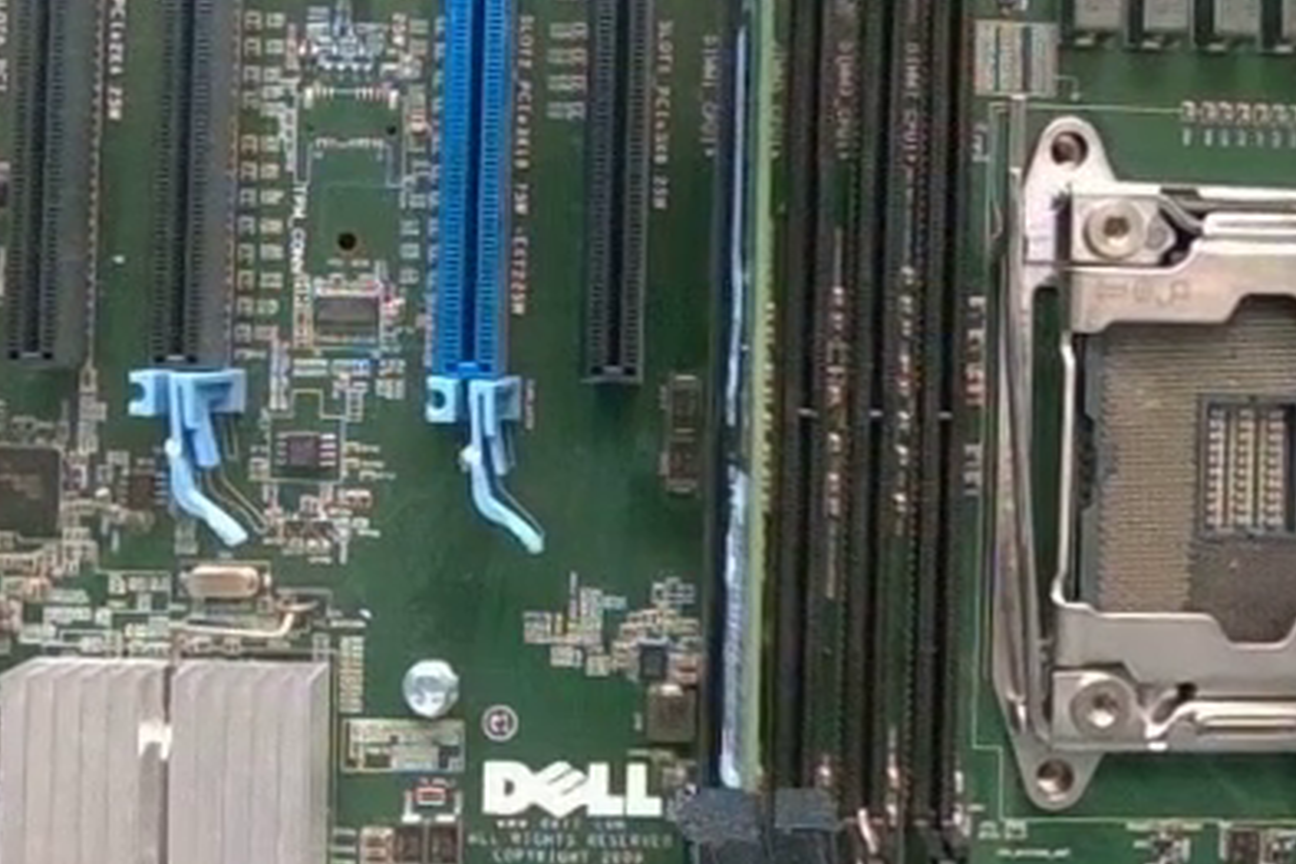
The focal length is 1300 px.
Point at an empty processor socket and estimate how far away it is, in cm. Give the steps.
Location: (1264, 443)
Edges: (1248, 189), (1248, 750)
Size in the image = 750 - 189 = 561 px
Physical size ≈ 8.4 cm
Depth = focal length * physical size / size in the image = 1300 * 8.4 / 561 = 19.5 cm
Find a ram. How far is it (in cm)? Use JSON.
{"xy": [746, 338], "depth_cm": 18.6}
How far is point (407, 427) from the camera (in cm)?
19.4
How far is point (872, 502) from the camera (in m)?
0.194
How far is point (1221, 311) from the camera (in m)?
0.190
